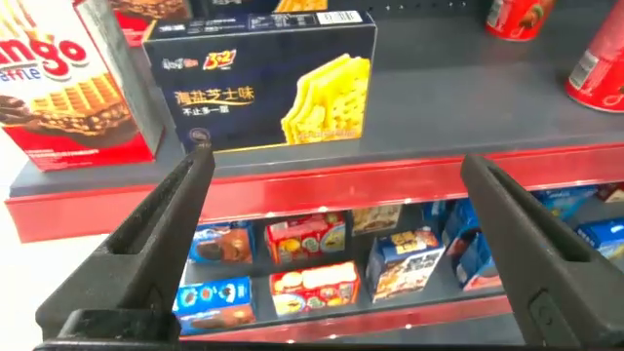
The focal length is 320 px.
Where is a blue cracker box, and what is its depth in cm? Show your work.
Pixel: (268, 83)
Opposite edges: (162, 88), (369, 71)
Size in pixels = sqrt((369 - 162)**2 + (88 - 71)**2) = 208 px
True size ~ 15.1 cm
Distance = focal length * true size / size in pixels = 320 * 15.1 / 208 = 23.2 cm
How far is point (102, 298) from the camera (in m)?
0.07
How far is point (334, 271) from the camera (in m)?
0.51
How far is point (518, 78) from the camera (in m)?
0.36
